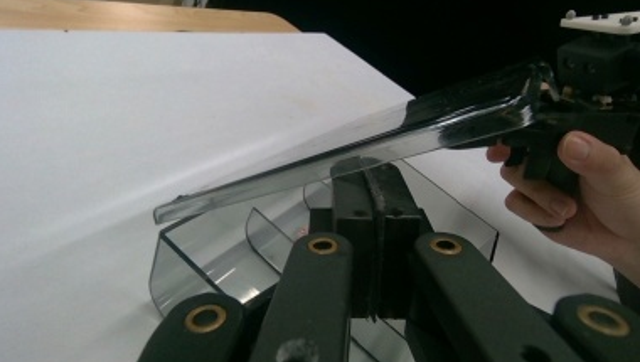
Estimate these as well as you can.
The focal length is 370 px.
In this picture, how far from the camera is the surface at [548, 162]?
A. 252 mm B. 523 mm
A. 252 mm
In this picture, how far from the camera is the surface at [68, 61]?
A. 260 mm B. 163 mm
A. 260 mm
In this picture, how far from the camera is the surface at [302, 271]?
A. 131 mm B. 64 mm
B. 64 mm
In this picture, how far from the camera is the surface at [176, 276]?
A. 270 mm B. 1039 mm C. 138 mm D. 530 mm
C. 138 mm
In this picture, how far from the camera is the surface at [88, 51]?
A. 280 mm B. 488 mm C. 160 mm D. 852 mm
A. 280 mm
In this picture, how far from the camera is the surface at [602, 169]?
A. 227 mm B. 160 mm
A. 227 mm
